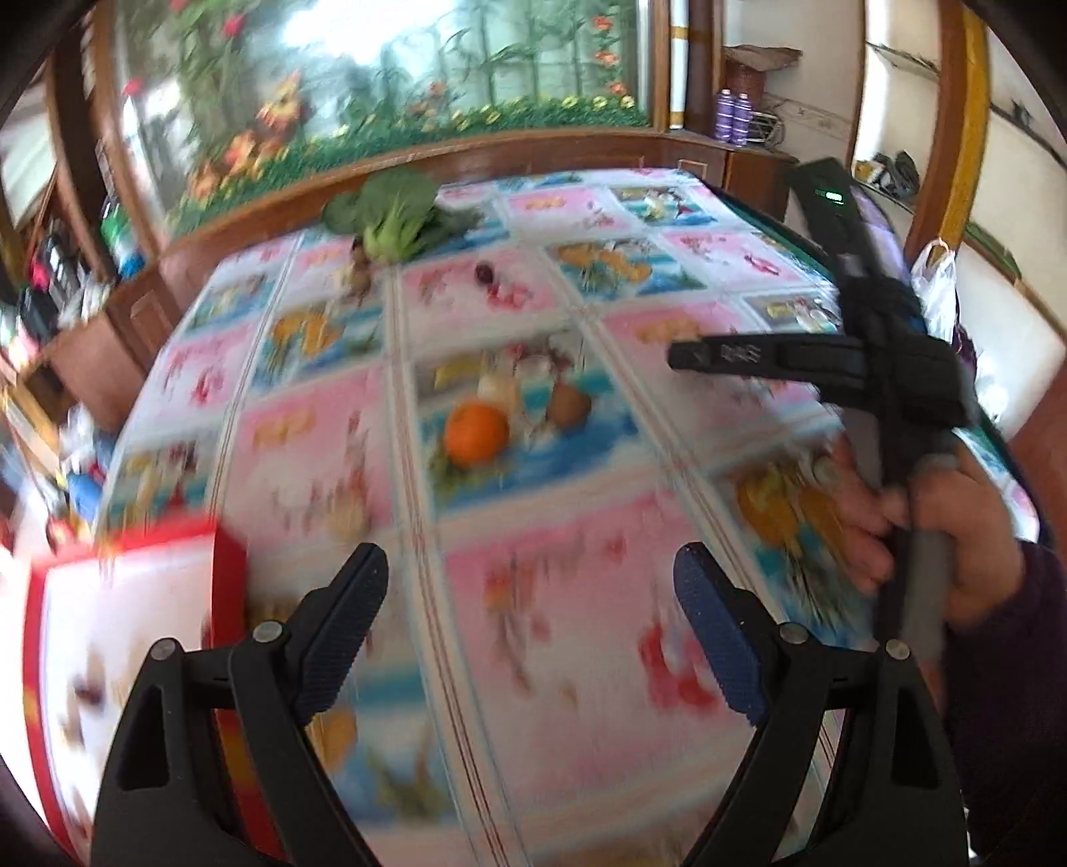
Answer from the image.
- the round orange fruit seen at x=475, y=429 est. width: 1.4 inches
